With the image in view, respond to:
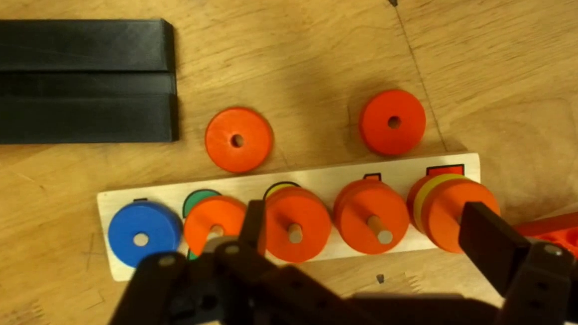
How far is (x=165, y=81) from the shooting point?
0.653 ft

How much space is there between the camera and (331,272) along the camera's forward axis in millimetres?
224

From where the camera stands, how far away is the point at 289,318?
0.08 meters

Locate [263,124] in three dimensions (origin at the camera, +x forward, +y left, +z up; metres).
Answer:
(0.198, 0.014, 0.021)

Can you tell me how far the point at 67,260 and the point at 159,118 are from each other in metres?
0.11

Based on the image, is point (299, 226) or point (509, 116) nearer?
point (299, 226)

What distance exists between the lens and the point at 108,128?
0.20 metres

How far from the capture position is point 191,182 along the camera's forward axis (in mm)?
203

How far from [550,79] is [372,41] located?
0.11 metres

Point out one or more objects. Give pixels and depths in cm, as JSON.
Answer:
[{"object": "black grooved block", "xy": [76, 48], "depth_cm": 19.0}, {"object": "blue disc", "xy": [141, 222], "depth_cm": 19.7}, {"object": "pale peg board", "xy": [320, 178], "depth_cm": 20.5}, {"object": "orange circle", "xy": [362, 203], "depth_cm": 18.9}]

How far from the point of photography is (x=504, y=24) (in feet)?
0.67

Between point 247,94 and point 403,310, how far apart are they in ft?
0.49

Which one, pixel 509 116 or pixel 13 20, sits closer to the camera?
pixel 13 20

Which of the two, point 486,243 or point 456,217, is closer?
point 486,243

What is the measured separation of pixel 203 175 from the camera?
21.5 centimetres

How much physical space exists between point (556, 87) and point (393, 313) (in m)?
0.19

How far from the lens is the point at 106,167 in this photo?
0.21 metres

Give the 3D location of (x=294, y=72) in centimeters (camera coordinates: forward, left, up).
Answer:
(20.6, -0.3, 5.1)
